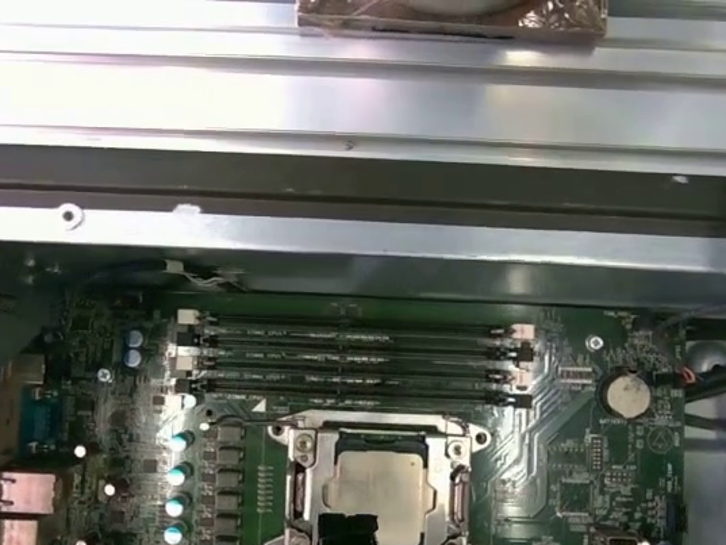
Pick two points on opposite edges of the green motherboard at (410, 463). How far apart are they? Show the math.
Real span ~ 28.2 cm
Opposite edges: (69, 465), (683, 462)
Span in pixels = sqrt((683 - 69)**2 + (465 - 462)**2) = 614 px
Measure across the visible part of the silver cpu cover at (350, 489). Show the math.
Real span ~ 8.2 cm
Opposite edges: (287, 486), (469, 495)
Span in pixels = sqrt((469 - 287)**2 + (495 - 486)**2) = 182 px
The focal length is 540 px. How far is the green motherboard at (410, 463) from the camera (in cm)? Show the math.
Depth = focal length * real span / span in pixels = 540 * 28.2 / 614 = 24.8 cm
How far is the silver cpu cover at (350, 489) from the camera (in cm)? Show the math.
Depth = focal length * real span / span in pixels = 540 * 8.2 / 182 = 24.3 cm
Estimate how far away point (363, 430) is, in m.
0.244
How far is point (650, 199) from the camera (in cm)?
10.2
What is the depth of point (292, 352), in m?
0.249
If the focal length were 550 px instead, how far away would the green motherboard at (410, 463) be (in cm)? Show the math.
Depth = focal length * real span / span in pixels = 550 * 28.2 / 614 = 25.3 cm
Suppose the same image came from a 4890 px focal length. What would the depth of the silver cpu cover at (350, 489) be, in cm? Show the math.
Depth = focal length * real span / span in pixels = 4890 * 8.2 / 182 = 220.3 cm
